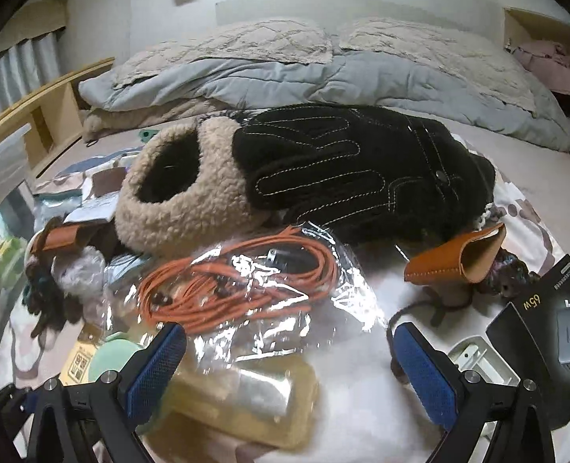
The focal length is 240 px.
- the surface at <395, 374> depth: 12 centimetres
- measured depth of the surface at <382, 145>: 17 centimetres
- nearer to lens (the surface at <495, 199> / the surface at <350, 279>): The surface at <350, 279>
